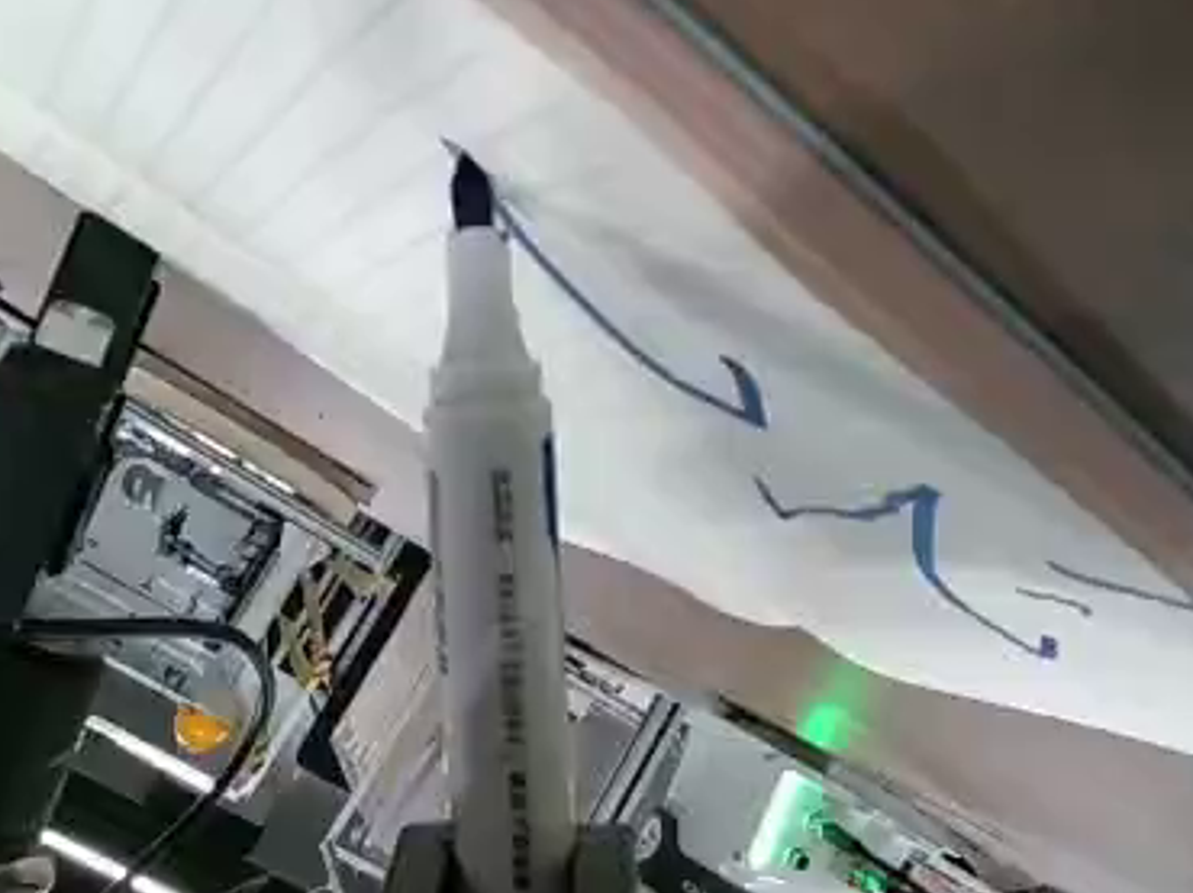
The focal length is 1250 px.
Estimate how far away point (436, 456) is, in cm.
13.4
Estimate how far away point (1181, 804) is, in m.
0.30
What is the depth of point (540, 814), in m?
0.14
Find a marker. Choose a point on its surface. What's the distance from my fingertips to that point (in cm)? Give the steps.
Where the fingertips would meet: at (525, 875), depth: about 15.6 cm
Marker: at (485, 417), depth: about 13.1 cm
Ahead = object depth - fingertip depth = 13.1 - 15.6 = -2.5 cm
Right of the fingertips: about -0.3 cm
Down from the fingertips: about -5.7 cm
Distance = sqrt(ahead^2 + right^2 + down^2) = sqrt((-2.5)^2 + (-0.3)^2 + (-5.7)^2) = 6.2 cm
